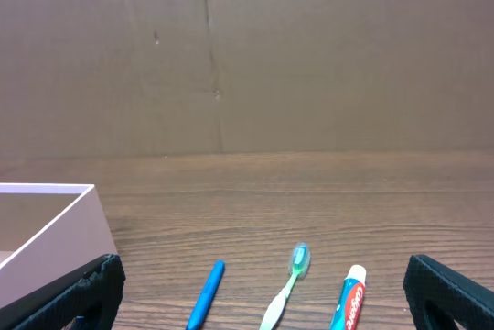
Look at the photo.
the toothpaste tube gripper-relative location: Right 8.4 cm, down 15.8 cm and forward 12.7 cm.
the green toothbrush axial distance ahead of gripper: 19.1 cm.
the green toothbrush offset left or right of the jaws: Right 4.5 cm.
